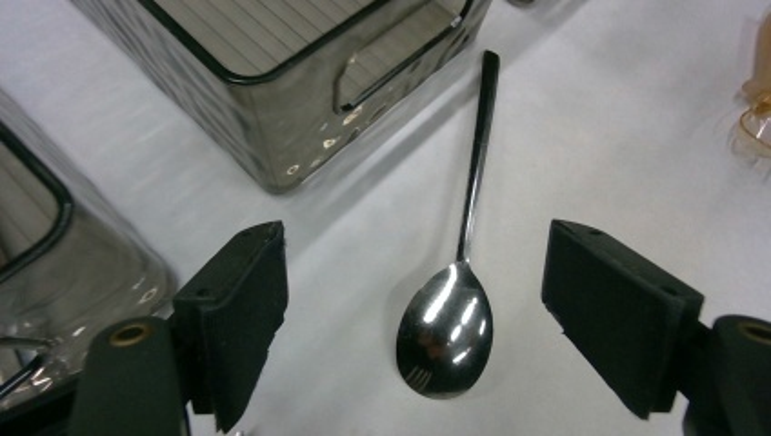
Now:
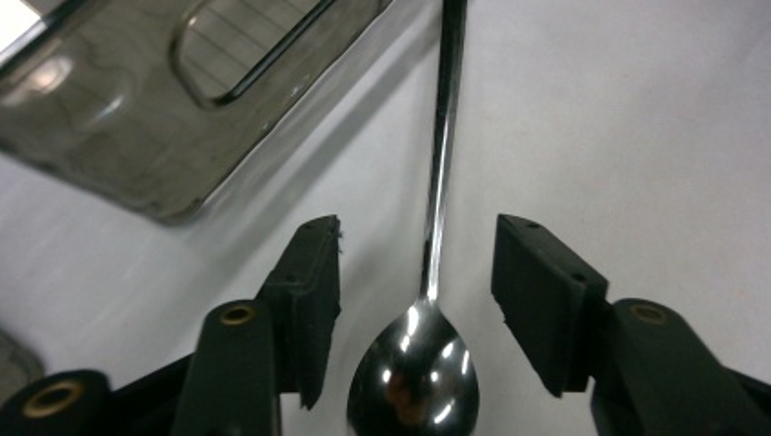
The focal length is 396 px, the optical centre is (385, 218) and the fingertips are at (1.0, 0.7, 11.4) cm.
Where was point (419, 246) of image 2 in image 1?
[456, 227]
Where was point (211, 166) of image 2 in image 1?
[318, 154]
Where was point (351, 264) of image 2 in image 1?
[405, 239]
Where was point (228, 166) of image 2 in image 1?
[325, 156]
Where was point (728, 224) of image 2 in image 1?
[674, 246]
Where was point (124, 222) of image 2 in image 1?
[243, 187]
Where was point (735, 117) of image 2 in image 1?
[683, 173]
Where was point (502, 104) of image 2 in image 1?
[518, 143]
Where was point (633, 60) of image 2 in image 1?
[612, 126]
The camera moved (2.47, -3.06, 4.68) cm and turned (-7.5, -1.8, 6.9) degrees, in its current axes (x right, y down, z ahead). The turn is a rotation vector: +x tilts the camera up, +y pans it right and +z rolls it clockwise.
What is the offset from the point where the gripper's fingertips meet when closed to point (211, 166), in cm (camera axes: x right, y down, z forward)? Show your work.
Same point in image 1: (318, 154)
Lens distortion: small
With the camera's turn undone = (318, 154) rotated by (7.5, 1.8, -6.9) degrees = (318, 108)
Disparity in x = 318 - 211 = 107 px
Pixels from centre = 318 - 385 = -67 px
Depth = (focal length * move right - pixels from centre * move ahead) / disparity = (396 * 2.47 - (-67) * 4.68) / 107 = (978.12 - (-313.56)) / 107 = 1291.68 / 107 = 12.1 cm
Right of the camera = (x - centre x) * depth / focal length = (211 - 385) * 12.1 / 396 = -5.3 cm
Down from the camera = (y - centre y) * depth / focal length = (166 - 218) * 12.1 / 396 = -1.6 cm
Offset = (right, down, depth) - fingertips = (-5.3, -1.6, 12.1) - (1.0, 0.7, 11.4) = (-6.3, -2.3, 0.7) cm
Between the fingers? no
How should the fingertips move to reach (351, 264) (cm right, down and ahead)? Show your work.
Same point in image 1: (405, 239)
Lens distortion: small
With the camera's turn undone = (405, 239) rotated by (7.5, 1.8, -6.9) degrees = (417, 184)
Disparity in y = 184 - 264 = -80 px
Pixels from centre = 184 - 218 = -34 px
Depth = (focal length * move down - pixels from centre * move ahead) / disparity = (396 * (-3.06) - (-34) * 4.68) / (-80) = (-1211.76 - (-159.12)) / (-80) = -1052.64 / (-80) = 13.2 cm
Right of the camera = (x - centre x) * depth / focal length = (351 - 385) * 13.2 / 396 = -1.1 cm
Down from the camera = (y - centre y) * depth / focal length = (264 - 218) * 13.2 / 396 = 1.5 cm
Offset = (right, down, depth) - fingertips = (-1.1, 1.5, 13.2) - (1.0, 0.7, 11.4) = (-2.1, 0.8, 1.8) cm
Between the fingers? maybe
